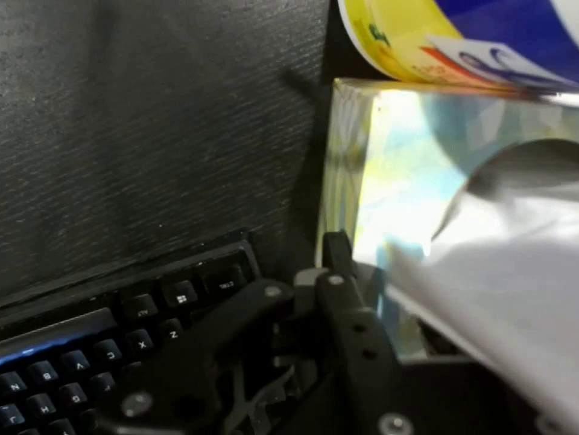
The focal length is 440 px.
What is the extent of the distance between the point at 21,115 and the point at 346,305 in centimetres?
21.8

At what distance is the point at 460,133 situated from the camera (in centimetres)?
13.9

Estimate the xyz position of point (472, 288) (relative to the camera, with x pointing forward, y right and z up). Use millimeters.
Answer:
(119, 49, -19)

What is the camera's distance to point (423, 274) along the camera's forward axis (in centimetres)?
13.5

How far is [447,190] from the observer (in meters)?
0.144

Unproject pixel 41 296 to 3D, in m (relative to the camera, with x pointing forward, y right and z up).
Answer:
(0.263, -0.148, -0.047)

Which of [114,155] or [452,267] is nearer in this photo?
[452,267]

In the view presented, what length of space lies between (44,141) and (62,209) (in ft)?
0.130

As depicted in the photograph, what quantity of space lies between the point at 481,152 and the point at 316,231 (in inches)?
5.89

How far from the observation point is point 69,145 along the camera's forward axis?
24.7 centimetres

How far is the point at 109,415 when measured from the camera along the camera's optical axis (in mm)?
78

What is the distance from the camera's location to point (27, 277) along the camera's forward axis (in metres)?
0.265

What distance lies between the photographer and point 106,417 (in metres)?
0.077

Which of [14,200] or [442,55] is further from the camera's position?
[14,200]

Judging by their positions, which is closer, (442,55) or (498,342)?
(498,342)

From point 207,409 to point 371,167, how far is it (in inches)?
3.46

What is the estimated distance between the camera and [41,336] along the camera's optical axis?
24.3 centimetres
